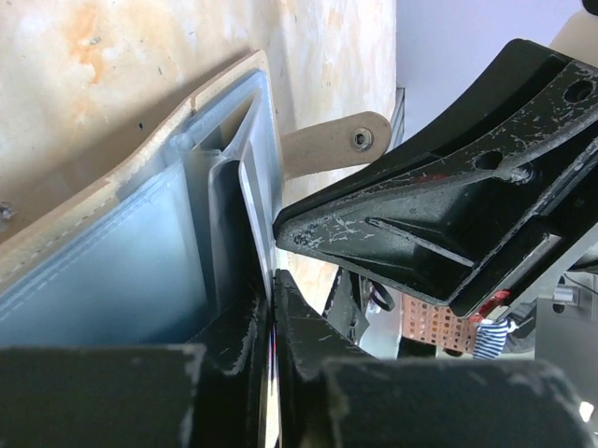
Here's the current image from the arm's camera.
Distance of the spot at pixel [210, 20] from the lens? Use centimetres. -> Approximately 12.4 cm
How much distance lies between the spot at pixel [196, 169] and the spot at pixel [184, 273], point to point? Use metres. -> Approximately 0.028 m
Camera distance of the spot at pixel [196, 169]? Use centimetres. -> Approximately 10.8 cm
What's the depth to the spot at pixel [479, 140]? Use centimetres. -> Approximately 15.0 cm
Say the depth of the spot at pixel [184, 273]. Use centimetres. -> Approximately 10.7 cm
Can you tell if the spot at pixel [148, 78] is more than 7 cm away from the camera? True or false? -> True
